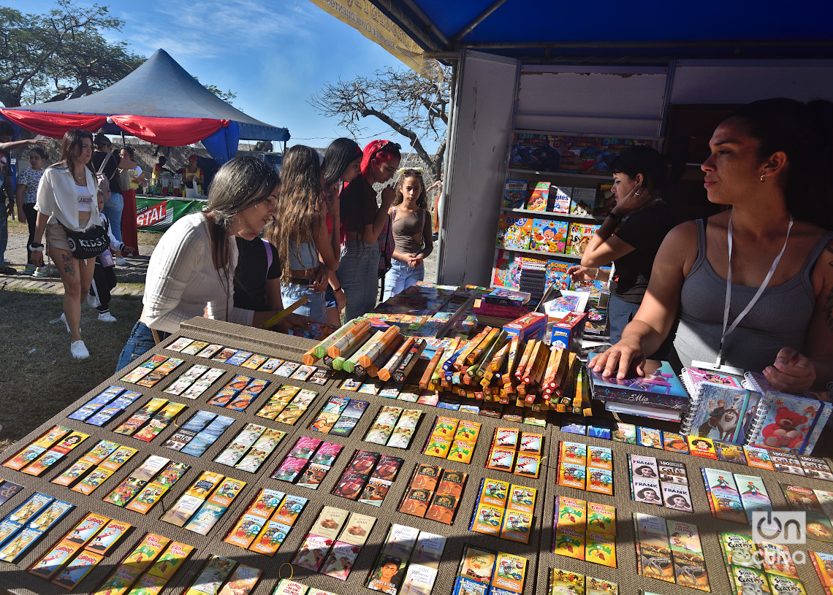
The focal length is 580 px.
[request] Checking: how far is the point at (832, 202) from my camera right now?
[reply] 1.09 meters.
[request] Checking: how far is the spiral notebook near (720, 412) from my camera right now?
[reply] 0.99 meters.
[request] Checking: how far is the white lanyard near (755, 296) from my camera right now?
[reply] 1.13 meters.
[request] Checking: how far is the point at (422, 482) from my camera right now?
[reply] 0.91 meters.
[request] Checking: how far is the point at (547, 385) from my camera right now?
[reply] 1.05 meters.
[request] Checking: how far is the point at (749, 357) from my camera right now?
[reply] 1.16 meters.
